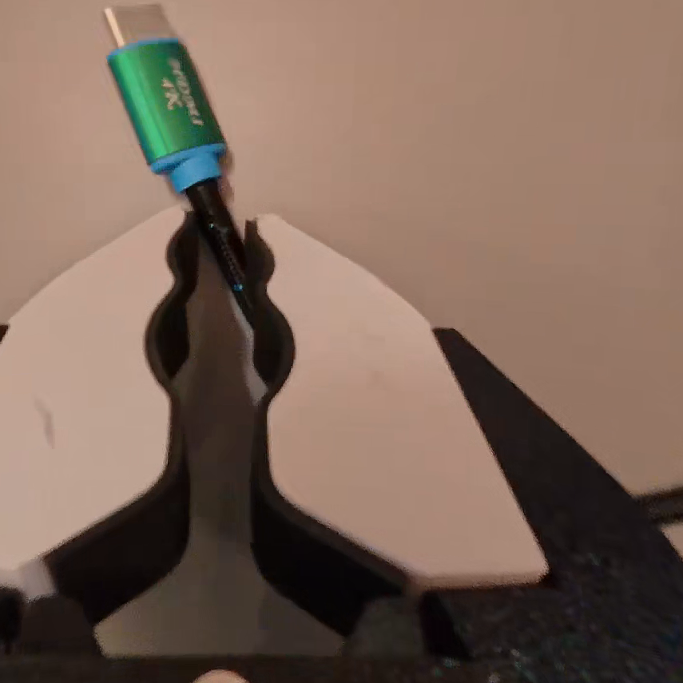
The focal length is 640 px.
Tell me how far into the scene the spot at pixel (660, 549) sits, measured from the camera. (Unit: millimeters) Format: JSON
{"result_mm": 75}
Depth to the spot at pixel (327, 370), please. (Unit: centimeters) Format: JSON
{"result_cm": 8.9}
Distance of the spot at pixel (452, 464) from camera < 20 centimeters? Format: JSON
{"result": true}
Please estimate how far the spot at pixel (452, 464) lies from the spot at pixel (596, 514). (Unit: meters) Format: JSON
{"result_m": 0.015}
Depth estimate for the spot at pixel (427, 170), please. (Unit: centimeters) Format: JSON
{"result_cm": 14.9}
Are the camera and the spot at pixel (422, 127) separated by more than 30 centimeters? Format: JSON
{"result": false}
